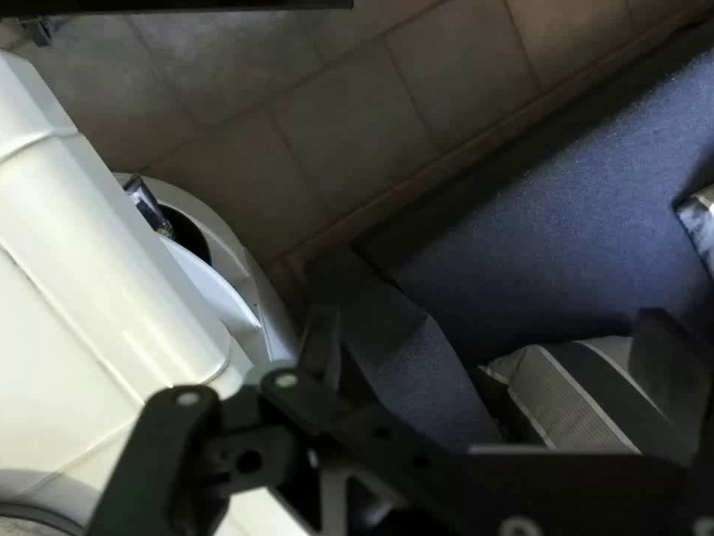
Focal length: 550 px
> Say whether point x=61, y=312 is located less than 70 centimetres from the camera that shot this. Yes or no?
yes
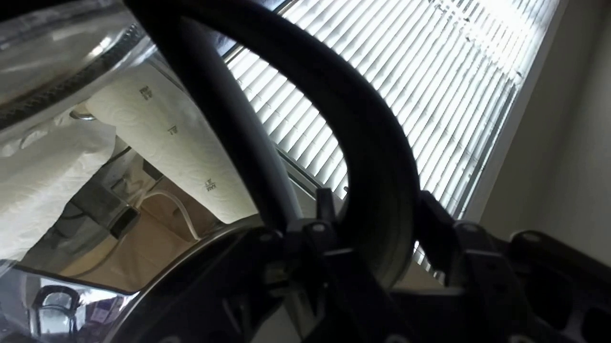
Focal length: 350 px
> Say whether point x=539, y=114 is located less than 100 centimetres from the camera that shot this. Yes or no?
no
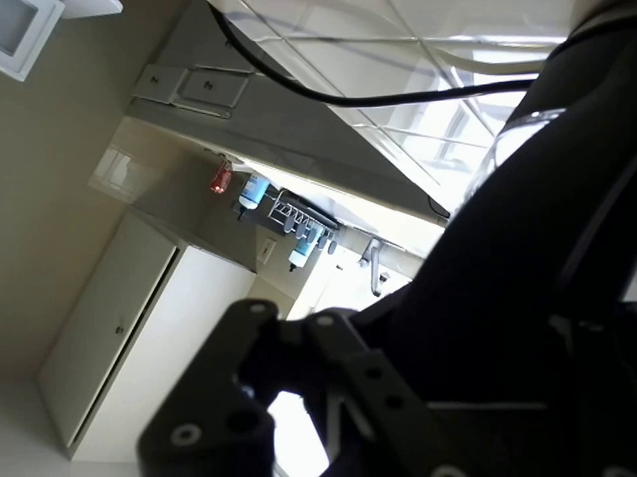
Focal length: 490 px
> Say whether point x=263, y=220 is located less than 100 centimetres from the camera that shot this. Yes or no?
no
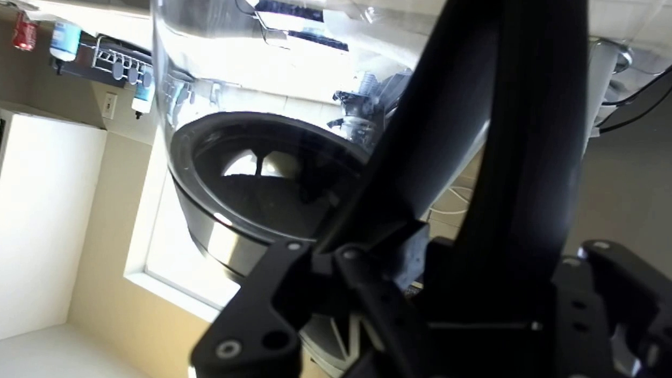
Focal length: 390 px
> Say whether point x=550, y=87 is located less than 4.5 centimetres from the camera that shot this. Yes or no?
no
